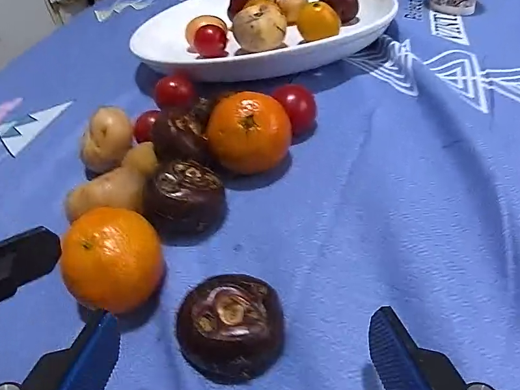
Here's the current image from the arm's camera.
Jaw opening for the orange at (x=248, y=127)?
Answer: 1.7 inches.
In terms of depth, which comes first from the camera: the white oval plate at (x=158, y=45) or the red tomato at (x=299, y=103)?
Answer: The red tomato.
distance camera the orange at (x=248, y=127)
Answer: 8.0 inches.
